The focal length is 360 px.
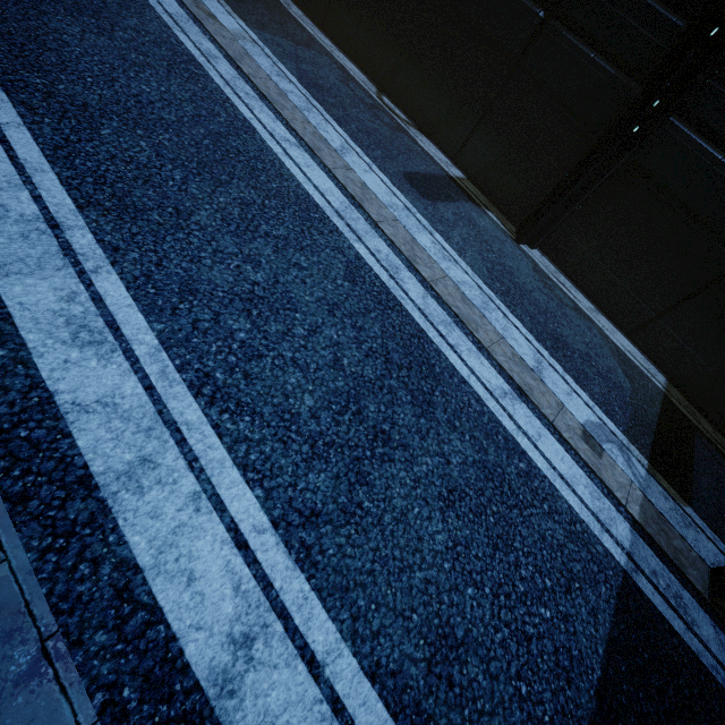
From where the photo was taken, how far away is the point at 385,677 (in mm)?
2217

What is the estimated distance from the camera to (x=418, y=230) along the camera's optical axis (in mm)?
6074

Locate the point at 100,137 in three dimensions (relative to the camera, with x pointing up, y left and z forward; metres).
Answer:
(2.30, 2.68, 3.71)

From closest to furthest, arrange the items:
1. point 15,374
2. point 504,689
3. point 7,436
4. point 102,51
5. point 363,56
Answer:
point 7,436
point 15,374
point 504,689
point 102,51
point 363,56

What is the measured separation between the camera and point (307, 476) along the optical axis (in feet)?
8.89

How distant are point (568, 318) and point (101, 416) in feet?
24.5

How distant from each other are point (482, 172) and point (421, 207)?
11.6 feet

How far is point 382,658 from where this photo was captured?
7.43 ft

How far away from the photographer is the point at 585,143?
755cm

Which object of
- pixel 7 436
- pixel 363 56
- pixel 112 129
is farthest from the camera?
pixel 363 56

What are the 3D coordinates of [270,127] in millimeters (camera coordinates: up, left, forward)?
(3653, 1435, 5633)

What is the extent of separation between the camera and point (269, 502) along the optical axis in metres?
2.47

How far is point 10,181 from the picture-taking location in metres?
2.93

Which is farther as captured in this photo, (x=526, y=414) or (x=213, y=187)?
(x=526, y=414)

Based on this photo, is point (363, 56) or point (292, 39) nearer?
point (292, 39)

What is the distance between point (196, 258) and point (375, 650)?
3418 millimetres

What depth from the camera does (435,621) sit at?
2553mm

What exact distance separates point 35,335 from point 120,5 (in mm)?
6405

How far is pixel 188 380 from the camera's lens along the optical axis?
8.84ft

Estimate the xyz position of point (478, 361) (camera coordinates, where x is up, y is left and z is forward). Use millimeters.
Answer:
(7, -1500, 4684)

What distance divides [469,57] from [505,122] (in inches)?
70.0

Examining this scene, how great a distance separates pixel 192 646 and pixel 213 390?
1.55m
